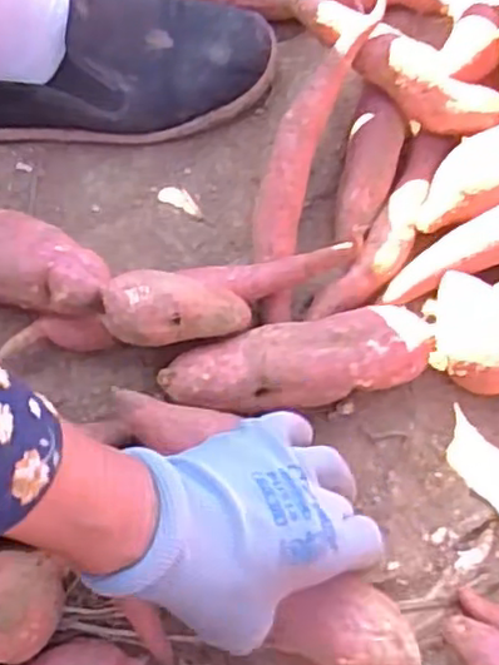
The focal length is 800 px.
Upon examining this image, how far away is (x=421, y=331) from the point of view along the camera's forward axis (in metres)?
0.452

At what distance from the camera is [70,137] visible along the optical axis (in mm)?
521

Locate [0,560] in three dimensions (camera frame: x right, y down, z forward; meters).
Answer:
(-0.122, 0.111, 0.384)

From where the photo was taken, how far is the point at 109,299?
399mm

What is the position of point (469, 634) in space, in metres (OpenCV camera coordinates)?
(0.105, 0.146, 0.402)

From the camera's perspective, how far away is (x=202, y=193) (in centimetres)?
50.9

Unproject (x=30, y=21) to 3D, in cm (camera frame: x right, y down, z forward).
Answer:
(-12.8, -18.3, 45.6)

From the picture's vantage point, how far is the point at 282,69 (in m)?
0.545

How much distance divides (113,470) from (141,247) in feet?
0.719

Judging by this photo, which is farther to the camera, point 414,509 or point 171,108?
point 171,108

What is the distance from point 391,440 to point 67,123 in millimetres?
280

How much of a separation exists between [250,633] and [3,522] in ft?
0.421

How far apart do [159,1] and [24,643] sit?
0.384m

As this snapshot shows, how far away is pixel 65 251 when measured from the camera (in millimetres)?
408

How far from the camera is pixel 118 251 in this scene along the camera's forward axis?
49.4 cm

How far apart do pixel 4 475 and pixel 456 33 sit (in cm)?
41.6

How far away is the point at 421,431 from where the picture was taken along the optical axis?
466 millimetres

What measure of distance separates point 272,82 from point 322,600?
1.079 feet

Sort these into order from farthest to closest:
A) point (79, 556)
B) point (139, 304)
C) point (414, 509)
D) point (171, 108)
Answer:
point (171, 108) → point (414, 509) → point (139, 304) → point (79, 556)

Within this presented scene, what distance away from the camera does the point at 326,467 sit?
387 millimetres

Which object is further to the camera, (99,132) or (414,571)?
(99,132)

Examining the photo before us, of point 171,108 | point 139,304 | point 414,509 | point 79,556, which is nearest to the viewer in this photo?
point 79,556

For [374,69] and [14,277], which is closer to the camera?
[14,277]
